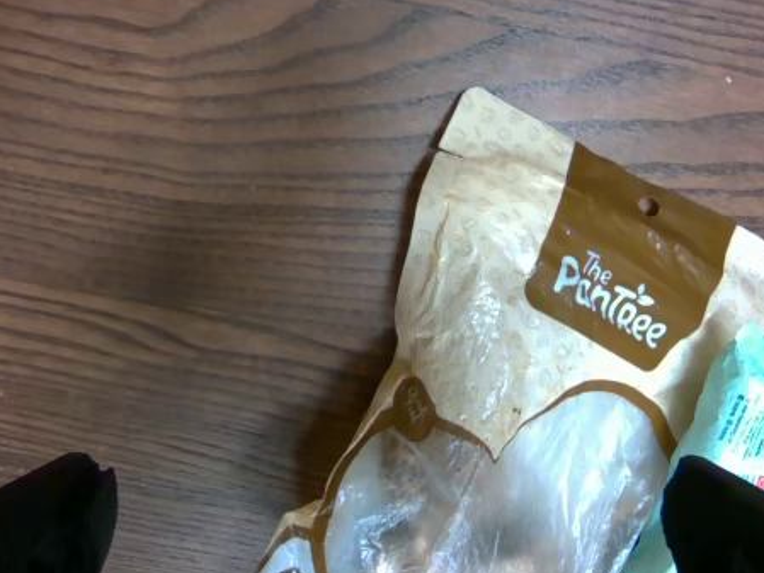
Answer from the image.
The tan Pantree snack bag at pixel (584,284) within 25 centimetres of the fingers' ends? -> yep
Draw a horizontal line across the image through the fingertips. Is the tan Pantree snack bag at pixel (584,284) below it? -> nope
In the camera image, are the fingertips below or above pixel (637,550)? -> above
